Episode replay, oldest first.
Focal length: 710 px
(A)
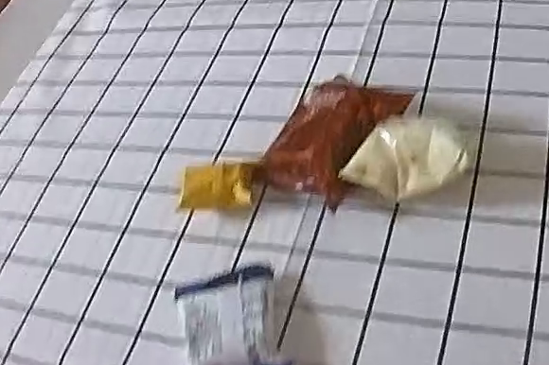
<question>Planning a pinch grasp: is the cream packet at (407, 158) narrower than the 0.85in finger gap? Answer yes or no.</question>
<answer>no</answer>
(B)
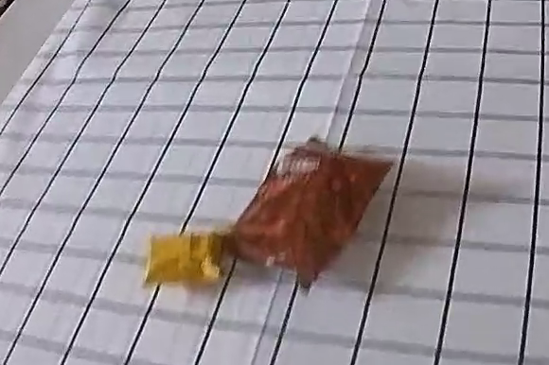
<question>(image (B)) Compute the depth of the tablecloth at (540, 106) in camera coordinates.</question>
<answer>19.1in</answer>
